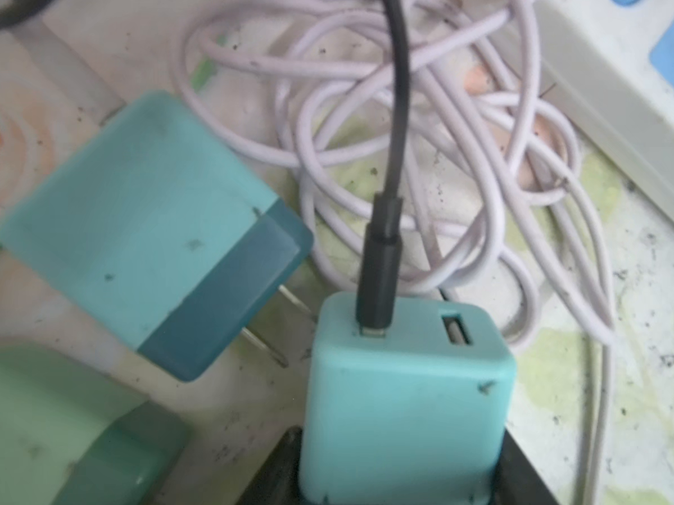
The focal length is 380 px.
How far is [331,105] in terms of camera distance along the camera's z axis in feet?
0.380

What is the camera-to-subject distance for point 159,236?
0.275 feet

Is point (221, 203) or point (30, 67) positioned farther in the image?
point (30, 67)

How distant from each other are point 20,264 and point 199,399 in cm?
5.5

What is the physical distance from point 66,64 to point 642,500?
209 mm

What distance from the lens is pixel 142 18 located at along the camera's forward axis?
0.389 ft

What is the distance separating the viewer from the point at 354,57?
11.9 centimetres

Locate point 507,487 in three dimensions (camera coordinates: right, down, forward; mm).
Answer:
(34, 43, 72)

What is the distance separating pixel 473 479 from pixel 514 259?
6.2 cm

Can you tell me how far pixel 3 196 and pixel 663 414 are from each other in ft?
0.659

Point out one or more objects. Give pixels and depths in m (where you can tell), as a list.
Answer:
- green charger [4,464]: 0.081 m
- power strip [600,83]: 0.098 m
- black USB plug [379,259]: 0.070 m
- lilac cable coil [453,113]
- teal charger cube [407,394]: 0.072 m

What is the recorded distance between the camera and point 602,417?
0.108 m

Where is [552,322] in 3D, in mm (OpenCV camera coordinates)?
(69, 21, 112)

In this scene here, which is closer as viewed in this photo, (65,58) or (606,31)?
(606,31)

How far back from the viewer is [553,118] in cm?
11.5

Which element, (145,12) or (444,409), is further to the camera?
(145,12)

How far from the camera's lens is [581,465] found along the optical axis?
0.354 ft

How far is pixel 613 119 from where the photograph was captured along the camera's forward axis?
0.337 feet
